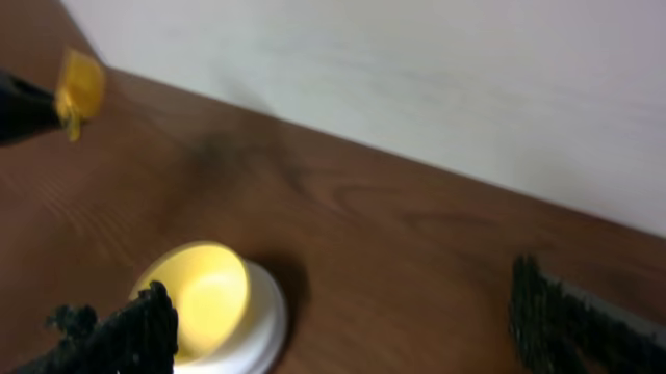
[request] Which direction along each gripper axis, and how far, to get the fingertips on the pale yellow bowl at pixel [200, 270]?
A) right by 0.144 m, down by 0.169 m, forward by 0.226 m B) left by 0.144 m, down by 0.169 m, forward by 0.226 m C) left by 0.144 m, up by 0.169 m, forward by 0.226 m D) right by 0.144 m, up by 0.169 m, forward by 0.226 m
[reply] B)
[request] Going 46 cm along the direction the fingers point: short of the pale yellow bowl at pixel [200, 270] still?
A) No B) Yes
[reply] A)
